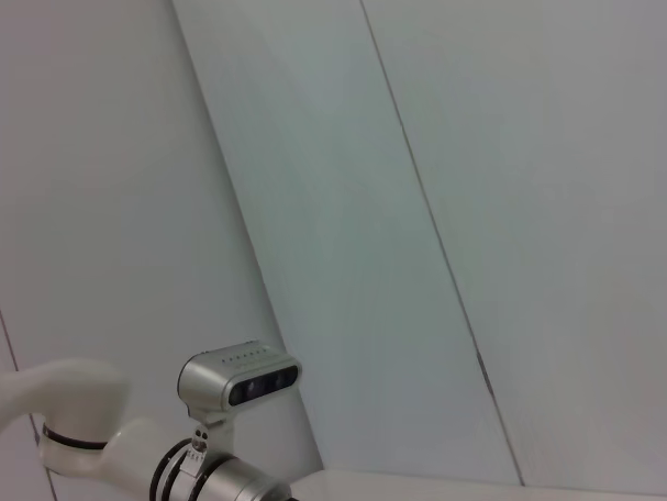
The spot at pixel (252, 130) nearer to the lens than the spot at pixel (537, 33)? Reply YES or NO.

NO

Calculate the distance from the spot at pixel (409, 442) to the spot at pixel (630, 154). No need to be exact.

Close to 45 centimetres.

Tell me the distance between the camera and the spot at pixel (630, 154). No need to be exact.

It's about 54 centimetres away.

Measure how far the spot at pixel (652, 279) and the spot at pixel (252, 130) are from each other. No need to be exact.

Close to 59 centimetres.

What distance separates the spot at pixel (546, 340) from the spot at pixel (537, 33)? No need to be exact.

Approximately 28 centimetres.

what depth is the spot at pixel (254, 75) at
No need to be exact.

Maybe 93 centimetres.

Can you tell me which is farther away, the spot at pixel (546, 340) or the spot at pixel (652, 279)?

The spot at pixel (546, 340) is the more distant one.

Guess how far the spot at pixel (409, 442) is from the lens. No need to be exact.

About 82 centimetres from the camera.

